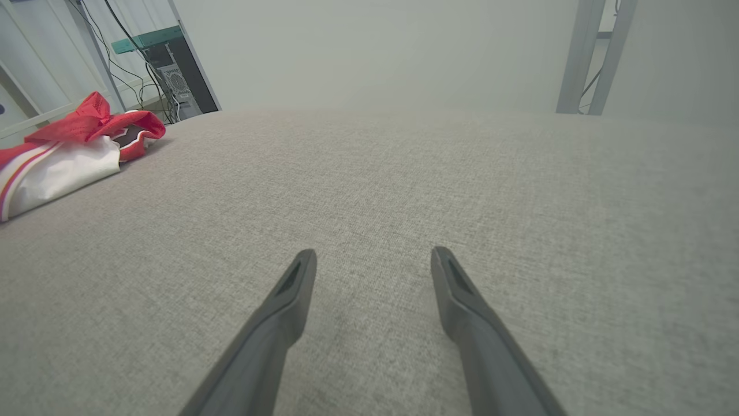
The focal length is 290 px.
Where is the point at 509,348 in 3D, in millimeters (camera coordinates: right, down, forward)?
(32, 27, 65)

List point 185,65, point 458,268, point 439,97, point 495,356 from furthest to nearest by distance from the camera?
point 185,65 → point 439,97 → point 458,268 → point 495,356

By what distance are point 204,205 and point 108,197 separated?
0.379 ft

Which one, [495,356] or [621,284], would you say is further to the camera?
[621,284]

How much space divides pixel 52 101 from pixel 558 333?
2.096m

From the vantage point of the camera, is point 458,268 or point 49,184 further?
point 49,184

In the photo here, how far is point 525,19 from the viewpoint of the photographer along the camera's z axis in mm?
418

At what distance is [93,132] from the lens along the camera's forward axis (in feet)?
0.866

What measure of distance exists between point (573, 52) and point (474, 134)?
14.35 inches

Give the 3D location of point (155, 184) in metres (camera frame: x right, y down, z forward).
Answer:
(-0.177, -0.038, 0.232)

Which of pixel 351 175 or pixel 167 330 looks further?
pixel 351 175

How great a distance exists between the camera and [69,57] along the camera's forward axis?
1.280m

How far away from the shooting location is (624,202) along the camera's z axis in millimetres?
127

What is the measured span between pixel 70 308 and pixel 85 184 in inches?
7.85

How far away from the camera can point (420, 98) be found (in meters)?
0.567

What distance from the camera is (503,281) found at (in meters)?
0.103

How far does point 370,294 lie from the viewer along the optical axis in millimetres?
107

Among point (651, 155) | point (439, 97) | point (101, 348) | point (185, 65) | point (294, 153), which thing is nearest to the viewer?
point (101, 348)

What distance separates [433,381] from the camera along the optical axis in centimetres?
7.9

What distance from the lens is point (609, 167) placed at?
5.91 inches

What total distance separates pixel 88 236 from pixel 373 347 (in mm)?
218

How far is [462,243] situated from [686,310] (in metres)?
0.074

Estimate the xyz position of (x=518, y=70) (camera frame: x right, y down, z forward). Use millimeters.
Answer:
(245, -262, 462)
